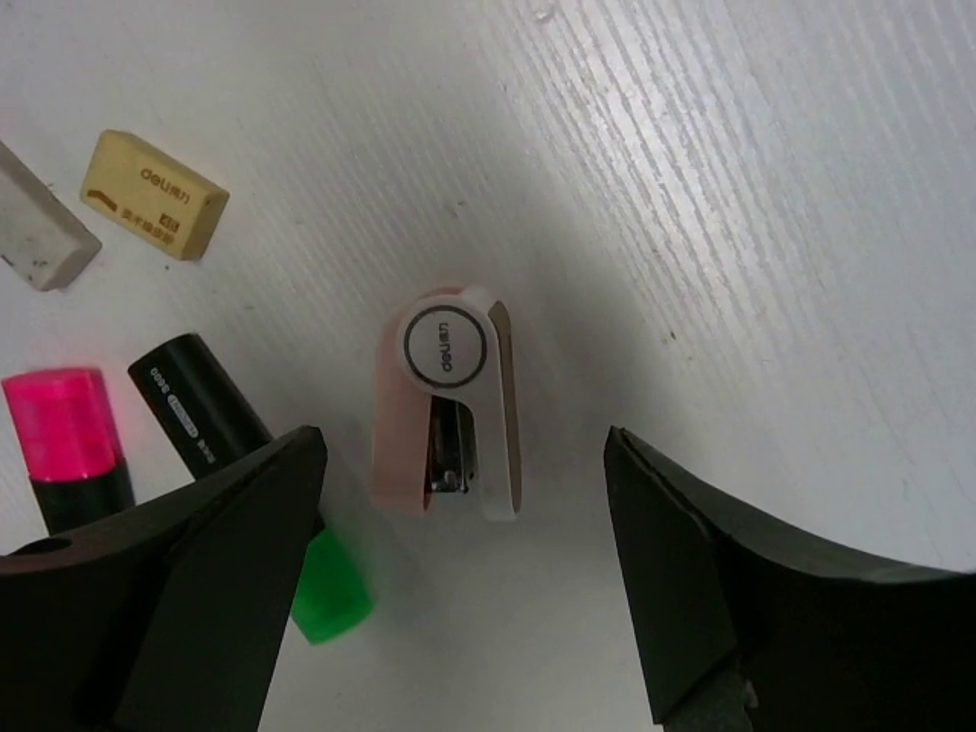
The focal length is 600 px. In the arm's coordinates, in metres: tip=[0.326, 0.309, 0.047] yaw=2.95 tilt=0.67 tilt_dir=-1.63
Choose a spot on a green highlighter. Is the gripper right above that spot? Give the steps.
Green highlighter: pixel (205, 415)
Where the gripper would land: (468, 429)
Offset right in the picture ≈ -0.080 m
Offset up in the picture ≈ -0.002 m
Picture right, in the arm's axes = (cos(yaw), sin(yaw)) = (cos(2.95), sin(2.95)) = (-0.982, 0.190)
Picture up, in the arm's axes = (-sin(yaw), cos(yaw)) = (-0.190, -0.982)
Move = offset right × picture right + offset up × picture up = -0.080 × (-0.982, 0.190) + (-0.002) × (-0.190, -0.982) = (0.079, -0.013) m
Target = tip + move = (0.326, 0.309) + (0.079, -0.013) = (0.405, 0.296) m
Distance to move = √(0.079² + (-0.013)²) = 0.080 m
Lined up (within 0.02 m)? 0.080 ≥ 0.02, so no
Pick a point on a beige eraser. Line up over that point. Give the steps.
Beige eraser: pixel (144, 189)
Where the gripper would land: (468, 429)
Offset right in the picture ≈ -0.089 m
Offset up in the picture ≈ 0.062 m
Picture right, in the arm's axes = (cos(yaw), sin(yaw)) = (cos(2.95), sin(2.95)) = (-0.982, 0.190)
Picture up, in the arm's axes = (-sin(yaw), cos(yaw)) = (-0.190, -0.982)
Move = offset right × picture right + offset up × picture up = -0.089 × (-0.982, 0.190) + 0.062 × (-0.190, -0.982) = (0.076, -0.078) m
Target = tip + move = (0.326, 0.309) + (0.076, -0.078) = (0.402, 0.231) m
Distance to move = √(0.076² + (-0.078)²) = 0.109 m
Already lined up (within 0.02 m)? 0.109 ≥ 0.02, so no
